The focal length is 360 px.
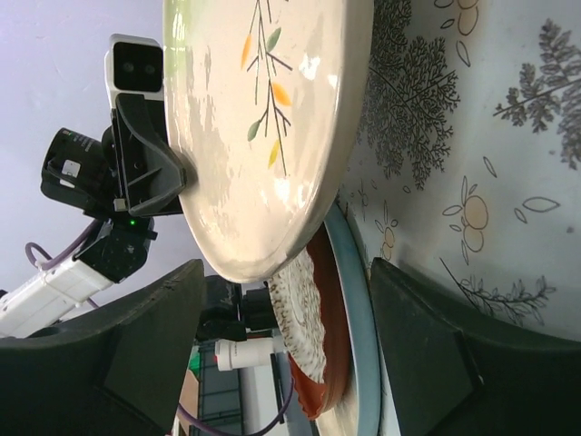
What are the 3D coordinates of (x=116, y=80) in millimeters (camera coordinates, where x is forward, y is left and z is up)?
(310, 153, 124)

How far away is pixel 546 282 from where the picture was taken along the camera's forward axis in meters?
0.079

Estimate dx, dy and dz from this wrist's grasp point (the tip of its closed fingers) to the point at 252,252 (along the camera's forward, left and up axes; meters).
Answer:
(0.032, 0.018, 0.003)

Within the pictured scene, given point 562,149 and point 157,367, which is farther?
point 157,367

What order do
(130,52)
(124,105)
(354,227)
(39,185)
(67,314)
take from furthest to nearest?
1. (39,185)
2. (67,314)
3. (130,52)
4. (124,105)
5. (354,227)

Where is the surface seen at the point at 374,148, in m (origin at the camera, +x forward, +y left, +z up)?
(0.167, -0.039, 0.034)

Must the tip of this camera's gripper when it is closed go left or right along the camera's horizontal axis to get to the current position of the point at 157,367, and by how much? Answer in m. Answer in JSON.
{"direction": "left", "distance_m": 0.035}

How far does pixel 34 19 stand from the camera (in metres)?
0.555

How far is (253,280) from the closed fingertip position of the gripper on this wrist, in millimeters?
19

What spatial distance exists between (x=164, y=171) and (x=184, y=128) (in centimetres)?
3.3

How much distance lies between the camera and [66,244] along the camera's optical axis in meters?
0.765

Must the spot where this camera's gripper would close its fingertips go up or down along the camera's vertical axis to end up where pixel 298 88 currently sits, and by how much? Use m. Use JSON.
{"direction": "up", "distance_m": 0.069}

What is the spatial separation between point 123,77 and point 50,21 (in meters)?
0.390

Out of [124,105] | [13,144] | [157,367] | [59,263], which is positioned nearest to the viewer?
[157,367]

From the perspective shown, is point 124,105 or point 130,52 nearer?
point 124,105

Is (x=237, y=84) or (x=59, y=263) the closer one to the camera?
(x=237, y=84)

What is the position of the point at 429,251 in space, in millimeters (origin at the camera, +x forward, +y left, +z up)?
(127, -50, -10)

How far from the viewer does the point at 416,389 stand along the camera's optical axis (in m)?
0.096

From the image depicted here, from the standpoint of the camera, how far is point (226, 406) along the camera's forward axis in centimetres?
177.8

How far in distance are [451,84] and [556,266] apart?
59mm

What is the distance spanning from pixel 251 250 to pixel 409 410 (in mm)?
105

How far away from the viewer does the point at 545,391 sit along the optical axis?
0.170 feet

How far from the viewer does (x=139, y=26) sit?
581 mm

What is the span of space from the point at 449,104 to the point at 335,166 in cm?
4.3

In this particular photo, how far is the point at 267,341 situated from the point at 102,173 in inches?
30.55

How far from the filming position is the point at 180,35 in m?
0.235

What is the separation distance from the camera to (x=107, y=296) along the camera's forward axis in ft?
2.833
